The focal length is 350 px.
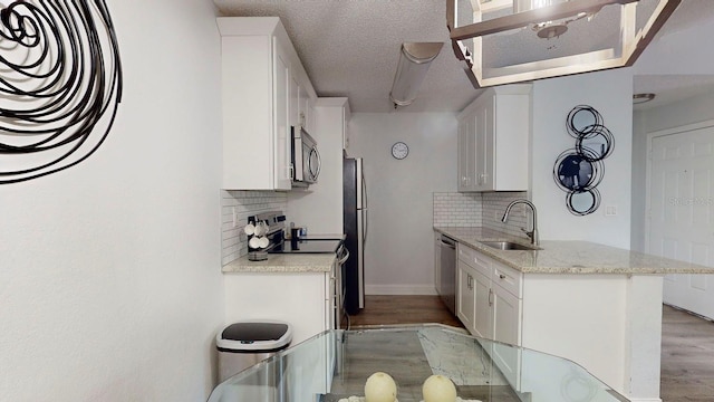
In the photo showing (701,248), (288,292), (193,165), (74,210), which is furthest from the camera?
(701,248)

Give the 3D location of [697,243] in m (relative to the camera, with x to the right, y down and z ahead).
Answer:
(3.71, 0.47, 3.79)

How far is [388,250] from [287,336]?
3.00 metres

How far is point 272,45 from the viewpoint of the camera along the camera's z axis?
83.4 inches

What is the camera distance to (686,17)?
2383 mm

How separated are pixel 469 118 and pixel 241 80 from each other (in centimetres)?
287

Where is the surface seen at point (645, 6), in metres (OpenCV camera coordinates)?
(1.69, -1.14, 2.04)

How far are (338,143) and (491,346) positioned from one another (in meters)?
2.86

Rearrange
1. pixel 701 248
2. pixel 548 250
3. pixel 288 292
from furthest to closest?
pixel 701 248
pixel 548 250
pixel 288 292

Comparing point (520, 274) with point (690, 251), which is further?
point (690, 251)

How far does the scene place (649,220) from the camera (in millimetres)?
4379

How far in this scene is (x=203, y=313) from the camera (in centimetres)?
185

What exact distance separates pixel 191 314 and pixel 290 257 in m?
0.78

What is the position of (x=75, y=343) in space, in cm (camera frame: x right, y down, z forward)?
(-83, 42, 102)

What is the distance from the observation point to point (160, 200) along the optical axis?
1454 millimetres

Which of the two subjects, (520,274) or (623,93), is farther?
(623,93)

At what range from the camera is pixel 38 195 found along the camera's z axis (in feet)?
3.02

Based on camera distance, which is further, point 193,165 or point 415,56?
point 415,56

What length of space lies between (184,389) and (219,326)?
1.43 ft

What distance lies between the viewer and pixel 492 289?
103 inches

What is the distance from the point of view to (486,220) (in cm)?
439

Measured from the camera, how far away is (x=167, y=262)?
4.96 ft

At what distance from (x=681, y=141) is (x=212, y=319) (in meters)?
5.16
